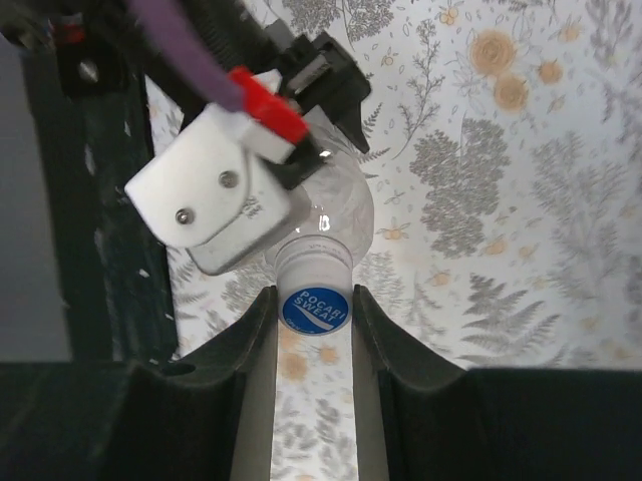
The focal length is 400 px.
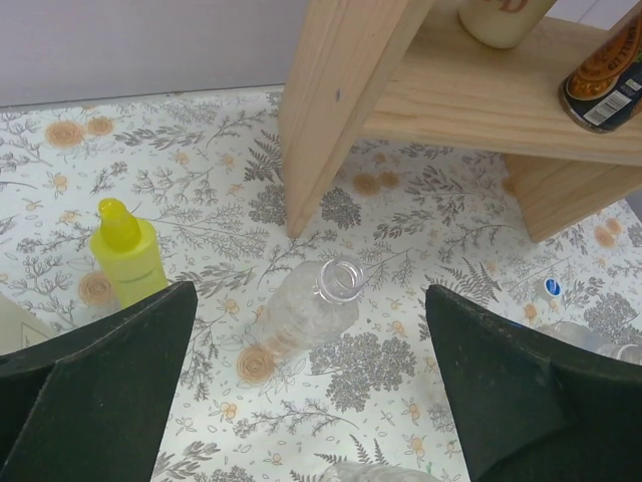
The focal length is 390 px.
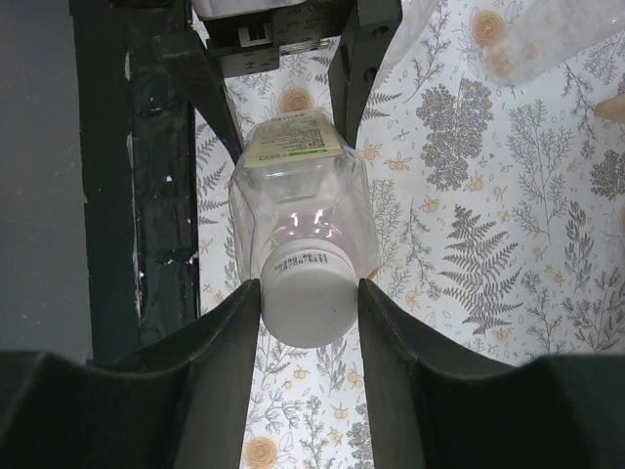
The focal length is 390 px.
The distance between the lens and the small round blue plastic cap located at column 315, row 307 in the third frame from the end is 0.129 m.
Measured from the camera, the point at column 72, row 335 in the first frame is 0.419 m away.
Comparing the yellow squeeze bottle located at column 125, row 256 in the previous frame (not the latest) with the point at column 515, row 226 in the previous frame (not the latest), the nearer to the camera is the yellow squeeze bottle located at column 125, row 256 in the previous frame (not the latest).
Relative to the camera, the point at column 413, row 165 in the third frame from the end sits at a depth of 0.371 m.
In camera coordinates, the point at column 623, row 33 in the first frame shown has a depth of 0.346 m.
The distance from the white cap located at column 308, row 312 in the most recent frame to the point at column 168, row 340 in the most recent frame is 0.066 m.
